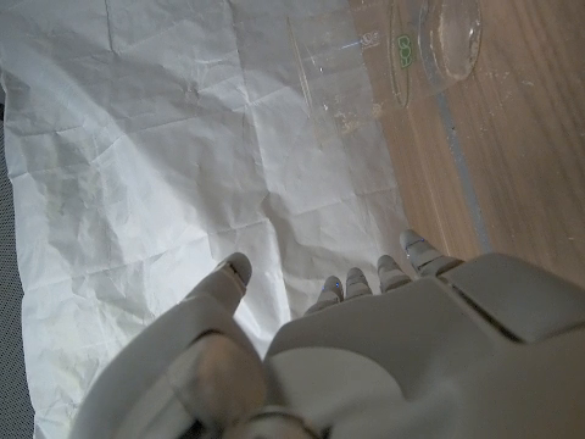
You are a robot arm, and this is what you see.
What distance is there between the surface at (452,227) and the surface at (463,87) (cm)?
14 cm
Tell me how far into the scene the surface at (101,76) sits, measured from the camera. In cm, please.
67 cm
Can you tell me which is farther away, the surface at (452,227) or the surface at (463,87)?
the surface at (452,227)
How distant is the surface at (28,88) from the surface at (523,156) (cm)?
104 cm
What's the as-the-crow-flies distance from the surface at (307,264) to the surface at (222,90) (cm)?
40 cm
